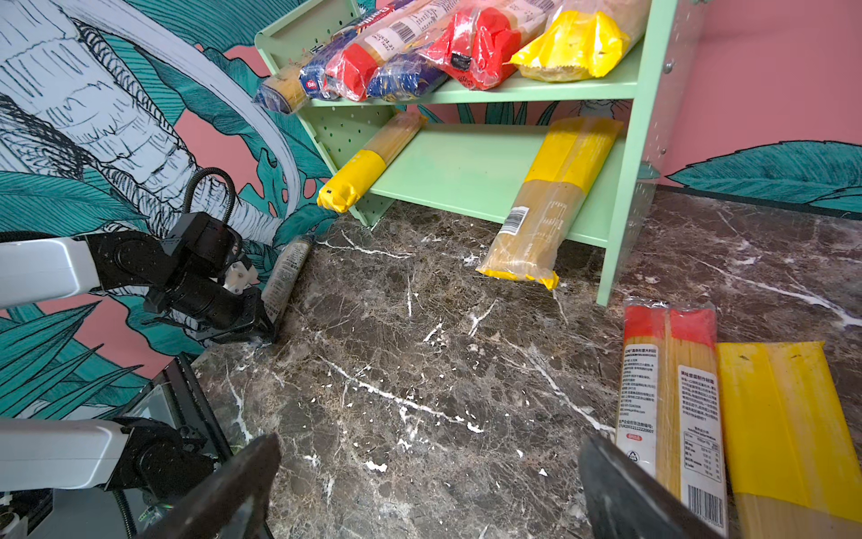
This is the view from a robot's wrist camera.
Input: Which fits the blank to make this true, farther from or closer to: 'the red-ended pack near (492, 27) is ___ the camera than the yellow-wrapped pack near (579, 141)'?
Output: closer to
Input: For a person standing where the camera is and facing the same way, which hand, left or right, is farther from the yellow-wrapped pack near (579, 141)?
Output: left
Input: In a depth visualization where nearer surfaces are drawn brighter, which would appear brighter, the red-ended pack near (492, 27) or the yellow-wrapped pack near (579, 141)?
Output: the red-ended pack
